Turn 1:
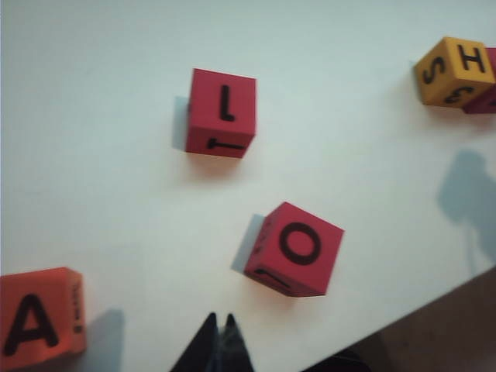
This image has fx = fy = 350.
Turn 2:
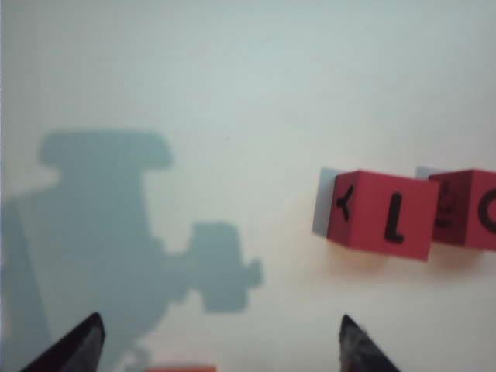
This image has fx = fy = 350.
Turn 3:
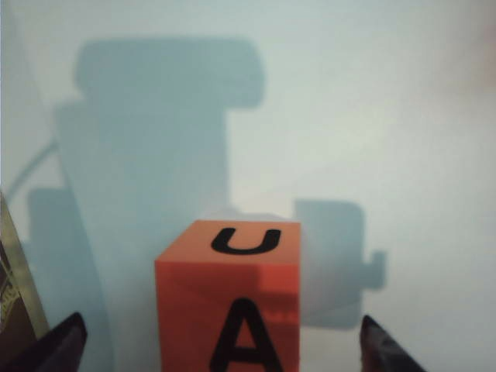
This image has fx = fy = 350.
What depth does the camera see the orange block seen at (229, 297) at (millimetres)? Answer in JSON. {"value_mm": 124}
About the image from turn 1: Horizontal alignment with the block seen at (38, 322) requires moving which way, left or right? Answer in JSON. {"value": "left"}
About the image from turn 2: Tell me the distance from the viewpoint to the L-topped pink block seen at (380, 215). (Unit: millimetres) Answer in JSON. {"value_mm": 212}
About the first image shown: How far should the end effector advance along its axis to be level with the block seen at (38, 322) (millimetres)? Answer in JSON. {"value_mm": 68}
